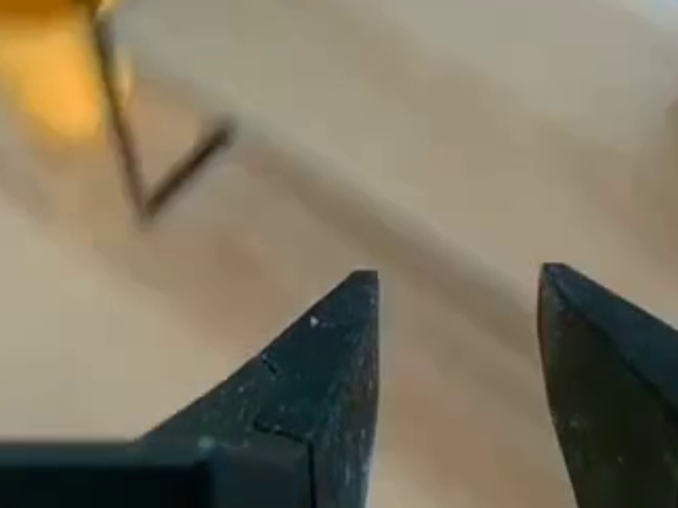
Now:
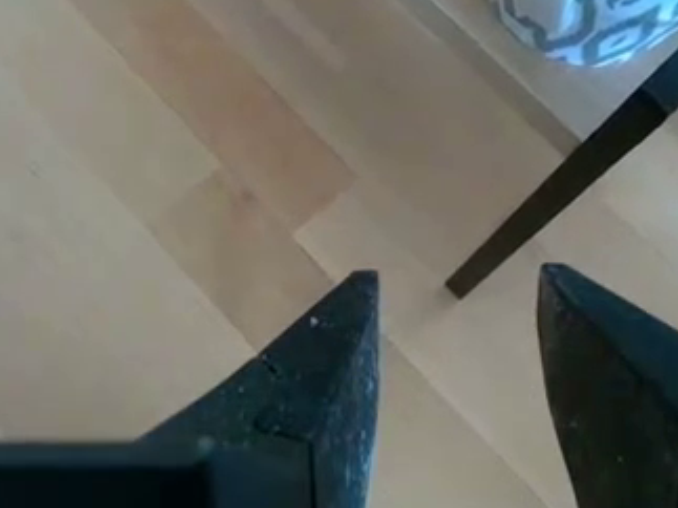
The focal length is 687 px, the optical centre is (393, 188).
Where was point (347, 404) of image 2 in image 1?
on the gripper
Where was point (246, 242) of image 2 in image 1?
out of view
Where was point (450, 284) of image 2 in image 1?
out of view
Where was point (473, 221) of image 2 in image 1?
out of view
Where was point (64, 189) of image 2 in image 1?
out of view
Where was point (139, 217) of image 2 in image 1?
out of view
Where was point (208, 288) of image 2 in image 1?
out of view
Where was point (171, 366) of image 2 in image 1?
out of view
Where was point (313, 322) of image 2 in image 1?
on the gripper
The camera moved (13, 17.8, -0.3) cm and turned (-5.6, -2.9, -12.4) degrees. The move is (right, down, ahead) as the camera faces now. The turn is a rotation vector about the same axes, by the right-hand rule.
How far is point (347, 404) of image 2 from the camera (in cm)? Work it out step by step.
In image 1: it moves with the camera, so can't triangulate
Depth by eye ~ 7.3 cm
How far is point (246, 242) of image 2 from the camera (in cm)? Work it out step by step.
In image 1: out of view, so can't triangulate
Depth by eye ~ 32.1 cm
